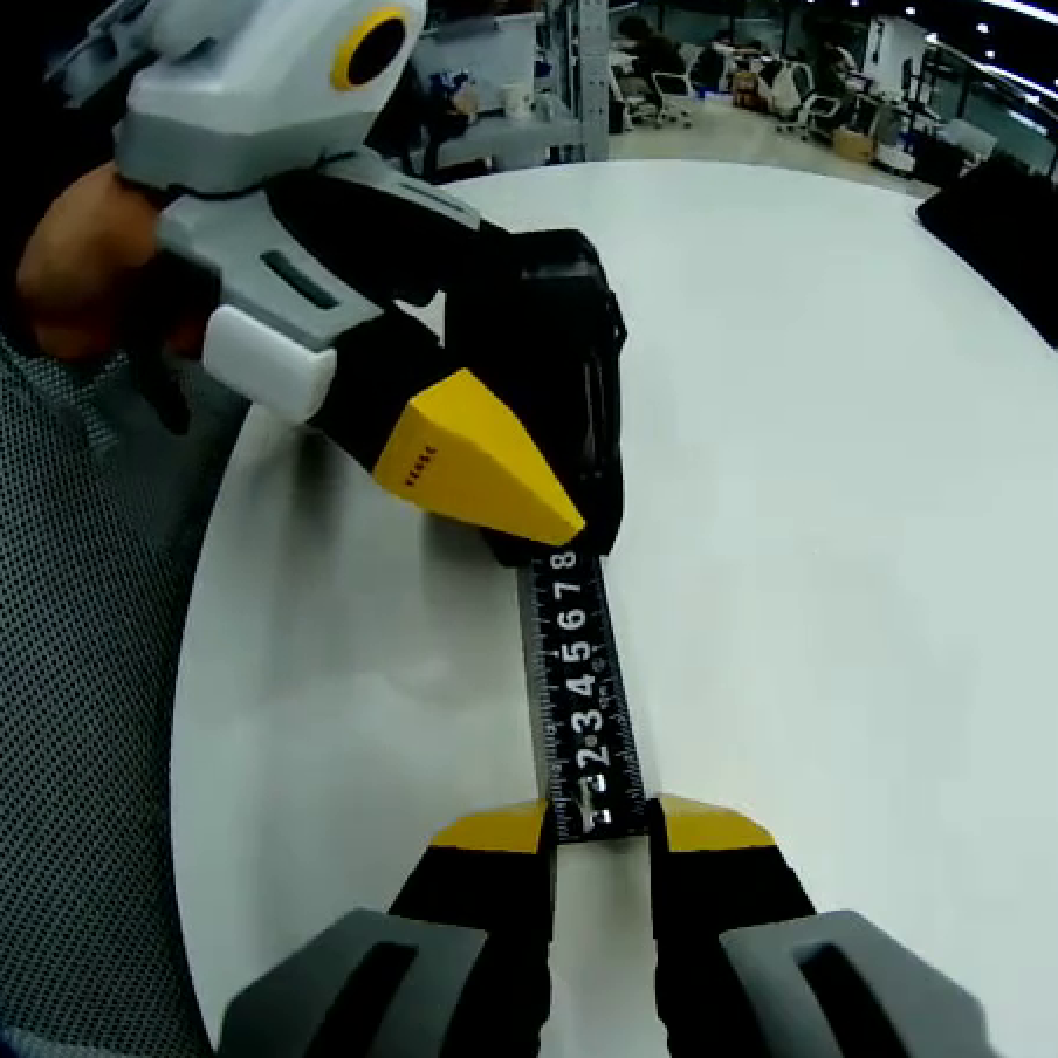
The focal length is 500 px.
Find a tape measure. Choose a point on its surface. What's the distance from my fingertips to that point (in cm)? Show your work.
Where the fingertips would meet: at (602, 794), depth ≈ 12.5 cm
Tape measure: at (576, 689), depth ≈ 12.7 cm
Ahead = object depth − fingertip depth = 12.7 − 12.5 = 0.2 cm
Right of the fingertips ≈ -0.7 cm
Down from the fingertips ≈ -3.0 cm
Distance = √(ahead² + right² + down²) = √(0.2² + (-0.7)² + (-3.0)²) = 3.1 cm
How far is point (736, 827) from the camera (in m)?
0.09
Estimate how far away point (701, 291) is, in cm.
23.7
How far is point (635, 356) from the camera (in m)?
0.21
